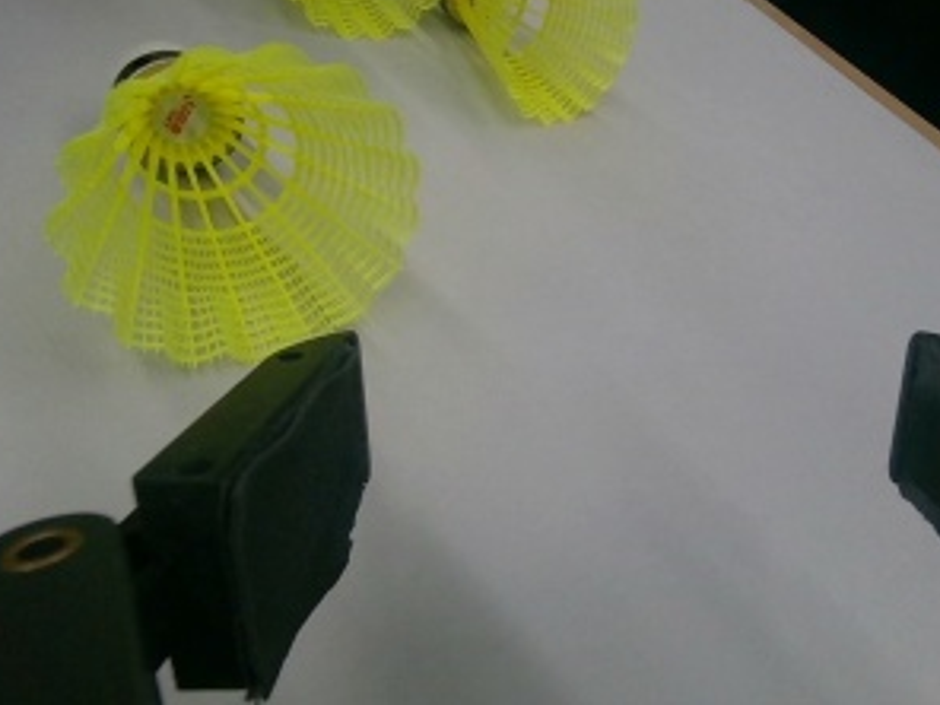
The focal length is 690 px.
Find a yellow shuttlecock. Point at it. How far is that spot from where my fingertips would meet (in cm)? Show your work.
Where the fingertips would meet: pixel (628, 364), depth ~ 11.2 cm
Yellow shuttlecock: pixel (230, 223), depth ~ 16.1 cm
Forward = object depth - fingertip depth = 16.1 - 11.2 = 4.9 cm
Right of the fingertips ~ -8.9 cm
Down from the fingertips ~ -3.0 cm
Total distance = sqrt(forward**2 + right**2 + down**2) = sqrt(4.9**2 + (-8.9)**2 + (-3.0)**2) = 10.6 cm
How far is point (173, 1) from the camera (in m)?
0.21
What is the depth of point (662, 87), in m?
0.30
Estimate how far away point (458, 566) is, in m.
0.13
